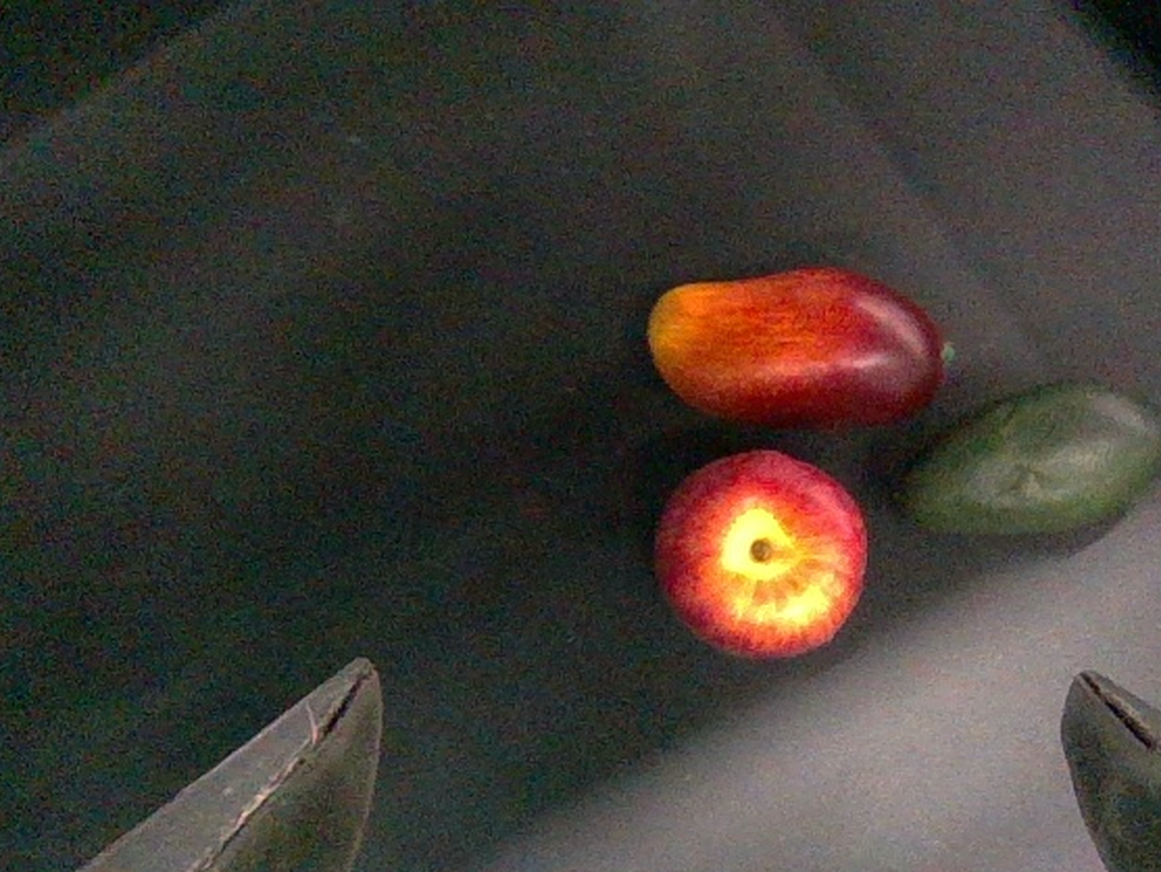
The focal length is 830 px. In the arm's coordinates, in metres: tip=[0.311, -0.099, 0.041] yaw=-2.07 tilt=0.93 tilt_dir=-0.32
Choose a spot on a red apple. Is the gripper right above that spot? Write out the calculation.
Red apple: pixel (761, 551)
Spot straight below the gripper: (814, 802)
Gap right in the image ≈ -0.011 m
Gap up in the image ≈ 0.078 m
Image right, in the arm's axes = (cos(yaw), sin(yaw)) = (cos(-2.07), sin(-2.07)) = (-0.479, -0.878)
Image up, in the arm's axes = (-sin(yaw), cos(yaw)) = (0.878, -0.479)
Move = gap right × image right + gap up × image up = -0.011 × (-0.479, -0.878) + 0.078 × (0.878, -0.479) = (0.074, -0.028) m
Target = tip + move = (0.311, -0.099) + (0.074, -0.028) = (0.385, -0.127) m
Distance to move = √(0.074² + (-0.028)²) = 0.079 m
Lined up (within 0.02 m)? 0.079 ≥ 0.02, so no
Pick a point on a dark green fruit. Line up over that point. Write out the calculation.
Dark green fruit: pixel (1039, 457)
Spot straight below the gripper: (814, 802)
Gap right in the image ≈ 0.089 m
Gap up in the image ≈ 0.116 m
Image right, in the arm's axes = (cos(yaw), sin(yaw)) = (cos(-2.07), sin(-2.07)) = (-0.479, -0.878)
Image up, in the arm's axes = (-sin(yaw), cos(yaw)) = (0.878, -0.479)
Move = gap right × image right + gap up × image up = 0.089 × (-0.479, -0.878) + 0.116 × (0.878, -0.479) = (0.059, -0.134) m
Target = tip + move = (0.311, -0.099) + (0.059, -0.134) = (0.370, -0.233) m
Distance to move = √(0.059² + (-0.134)²) = 0.146 m
Lined up already (within 0.02 m)? 0.146 ≥ 0.02, so no
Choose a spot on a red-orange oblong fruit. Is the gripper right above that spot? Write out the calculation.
Red-orange oblong fruit: pixel (799, 345)
Spot straight below the gripper: (814, 802)
Gap right in the image ≈ 0.006 m
Gap up in the image ≈ 0.171 m
Image right, in the arm's axes = (cos(yaw), sin(yaw)) = (cos(-2.07), sin(-2.07)) = (-0.479, -0.878)
Image up, in the arm's axes = (-sin(yaw), cos(yaw)) = (0.878, -0.479)
Move = gap right × image right + gap up × image up = 0.006 × (-0.479, -0.878) + 0.171 × (0.878, -0.479) = (0.147, -0.087) m
Target = tip + move = (0.311, -0.099) + (0.147, -0.087) = (0.458, -0.186) m
Distance to move = √(0.147² + (-0.087)²) = 0.171 m
Lined up (within 0.02 m)? 0.171 ≥ 0.02, so no
